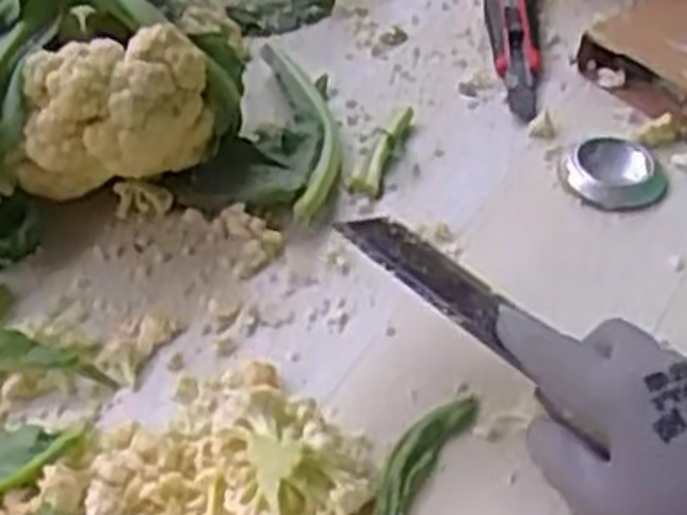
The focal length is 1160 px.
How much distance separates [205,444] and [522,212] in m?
0.247

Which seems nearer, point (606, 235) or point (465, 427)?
point (465, 427)

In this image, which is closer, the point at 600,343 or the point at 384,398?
the point at 600,343

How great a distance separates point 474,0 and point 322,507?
50.4cm

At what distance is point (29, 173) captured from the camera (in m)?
0.636

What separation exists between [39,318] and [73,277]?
3.6cm

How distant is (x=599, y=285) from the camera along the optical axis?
0.647 metres

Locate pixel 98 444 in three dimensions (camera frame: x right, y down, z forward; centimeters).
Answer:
(-11.2, 8.5, 54.0)

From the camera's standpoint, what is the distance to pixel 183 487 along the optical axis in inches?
21.09

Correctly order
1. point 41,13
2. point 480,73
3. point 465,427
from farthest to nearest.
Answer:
point 480,73, point 41,13, point 465,427

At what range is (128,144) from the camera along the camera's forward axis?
608 mm

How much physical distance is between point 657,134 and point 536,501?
30.4 cm

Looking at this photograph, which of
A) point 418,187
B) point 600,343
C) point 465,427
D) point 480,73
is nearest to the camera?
point 600,343

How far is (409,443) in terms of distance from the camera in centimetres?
54.5

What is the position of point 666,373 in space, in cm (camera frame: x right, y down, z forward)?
(12.8, 4.6, 45.2)

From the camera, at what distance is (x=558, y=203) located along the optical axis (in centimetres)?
69.0

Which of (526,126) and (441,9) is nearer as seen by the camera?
(526,126)

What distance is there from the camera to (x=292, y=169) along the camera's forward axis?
2.228 ft

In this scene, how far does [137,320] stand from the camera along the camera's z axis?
61.6 cm

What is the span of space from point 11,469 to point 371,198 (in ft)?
0.857

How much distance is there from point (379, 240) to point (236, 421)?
0.107m

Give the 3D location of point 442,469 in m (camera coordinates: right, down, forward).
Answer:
(0.047, 0.099, 0.543)

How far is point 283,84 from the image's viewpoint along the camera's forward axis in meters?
0.765
